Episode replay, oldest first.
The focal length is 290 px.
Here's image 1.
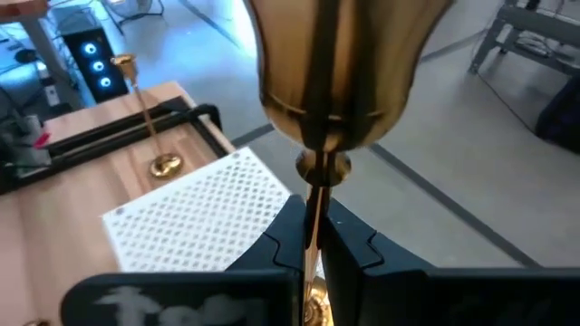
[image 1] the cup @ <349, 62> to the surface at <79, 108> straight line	189.1 centimeters
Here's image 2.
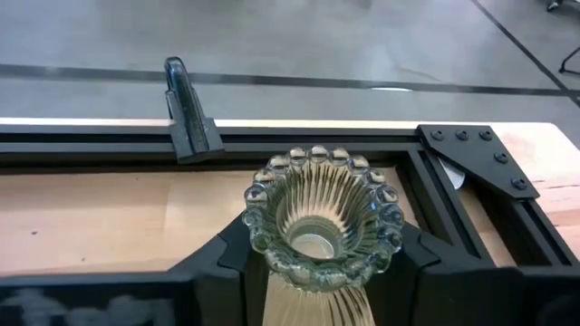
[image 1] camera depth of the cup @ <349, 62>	6.1 centimeters
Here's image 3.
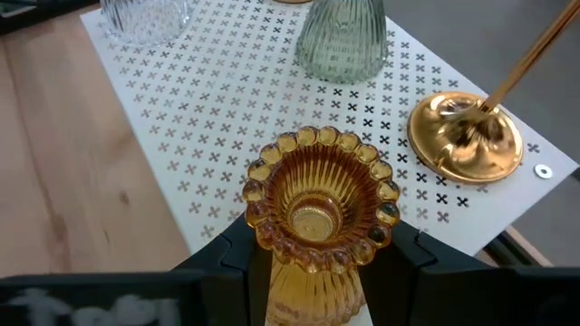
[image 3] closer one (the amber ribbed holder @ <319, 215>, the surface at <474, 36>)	the amber ribbed holder @ <319, 215>
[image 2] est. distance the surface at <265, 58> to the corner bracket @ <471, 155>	159.1 centimeters
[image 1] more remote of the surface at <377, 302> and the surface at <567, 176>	the surface at <567, 176>
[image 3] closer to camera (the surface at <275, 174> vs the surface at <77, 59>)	the surface at <275, 174>
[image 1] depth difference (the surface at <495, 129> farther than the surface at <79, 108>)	47.3 centimeters
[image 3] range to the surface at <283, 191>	8.8 centimeters
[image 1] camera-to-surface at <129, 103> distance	72.0 centimeters
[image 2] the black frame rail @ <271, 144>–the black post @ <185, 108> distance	5.3 centimeters
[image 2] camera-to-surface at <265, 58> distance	164.8 centimeters
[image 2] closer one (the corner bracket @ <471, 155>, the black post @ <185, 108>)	the black post
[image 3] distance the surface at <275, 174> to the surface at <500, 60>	195.8 centimeters
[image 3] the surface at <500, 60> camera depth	156.4 centimeters
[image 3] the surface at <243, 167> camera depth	17.6 centimeters
